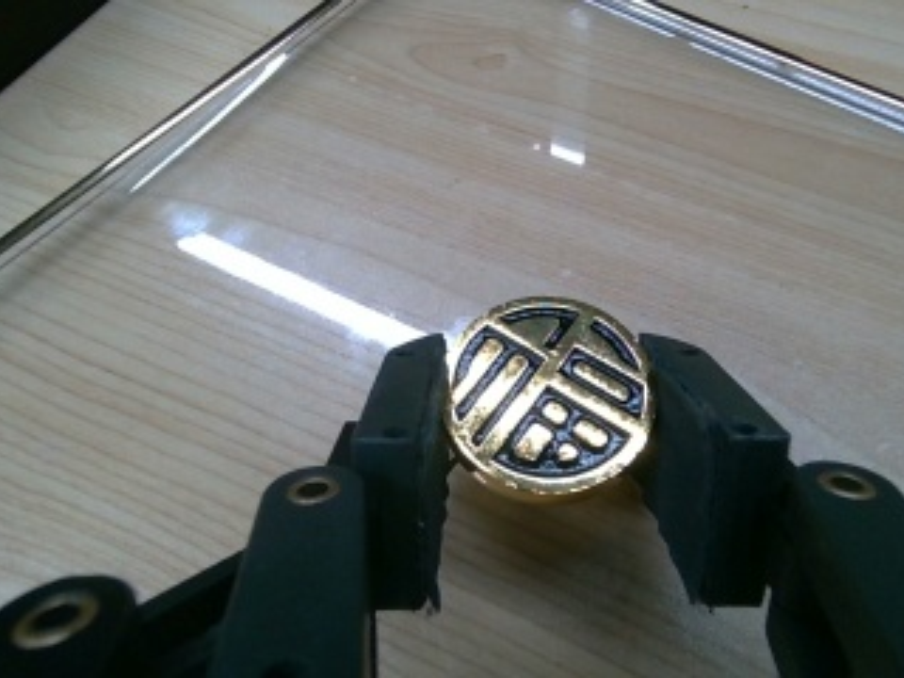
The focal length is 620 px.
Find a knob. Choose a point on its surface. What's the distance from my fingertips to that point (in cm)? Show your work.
Where the fingertips would meet: at (536, 374), depth ≈ 11.2 cm
Knob: at (549, 394), depth ≈ 8.6 cm
Ahead = object depth - fingertip depth = 8.6 - 11.2 = -2.6 cm
Right of the fingertips ≈ 0.0 cm
Down from the fingertips ≈ 0.1 cm
Straight-line distance = √(ahead² + right² + down²) = √((-2.6)² + 0.0² + 0.1²) = 2.6 cm
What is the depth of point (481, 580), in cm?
10.7
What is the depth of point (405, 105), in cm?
16.5
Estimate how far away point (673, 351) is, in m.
0.091
